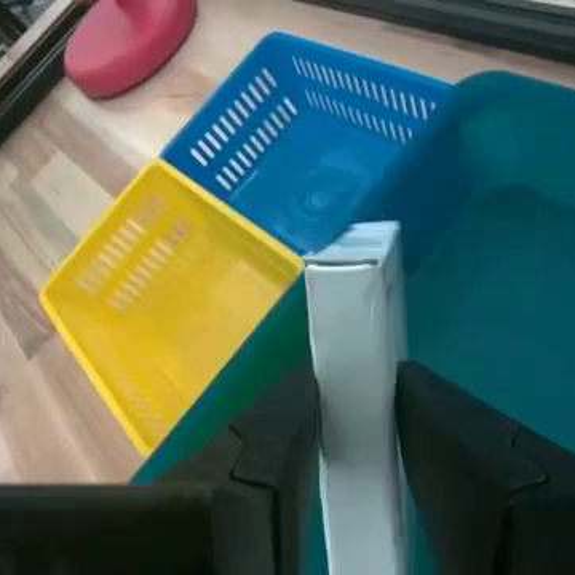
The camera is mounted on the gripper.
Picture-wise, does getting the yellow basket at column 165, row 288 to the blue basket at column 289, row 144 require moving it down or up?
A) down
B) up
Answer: B
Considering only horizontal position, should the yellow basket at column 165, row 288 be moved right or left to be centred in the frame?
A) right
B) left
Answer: A
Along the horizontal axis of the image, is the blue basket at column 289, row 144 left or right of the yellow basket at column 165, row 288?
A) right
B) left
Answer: A
